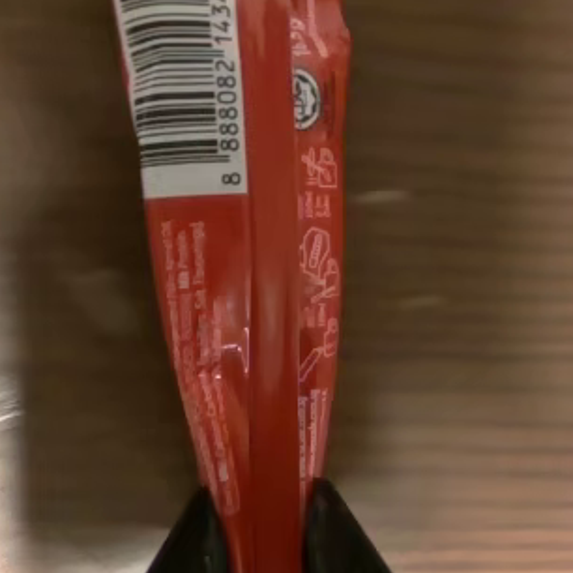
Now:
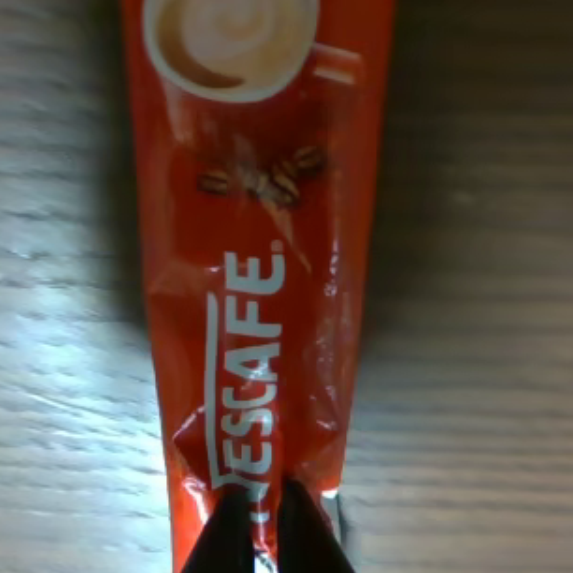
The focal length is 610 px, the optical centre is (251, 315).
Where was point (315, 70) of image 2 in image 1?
moved
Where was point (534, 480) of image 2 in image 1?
out of view
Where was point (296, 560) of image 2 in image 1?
on the gripper
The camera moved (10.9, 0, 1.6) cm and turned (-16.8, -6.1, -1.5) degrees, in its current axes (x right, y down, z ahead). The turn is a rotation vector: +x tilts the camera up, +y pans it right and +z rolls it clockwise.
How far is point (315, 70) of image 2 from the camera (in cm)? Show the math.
Match in image 1: it moved, so can't triangulate
Depth ≈ 6.8 cm
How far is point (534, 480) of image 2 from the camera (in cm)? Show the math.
Match in image 1: out of view, so can't triangulate
Depth ≈ 10.5 cm
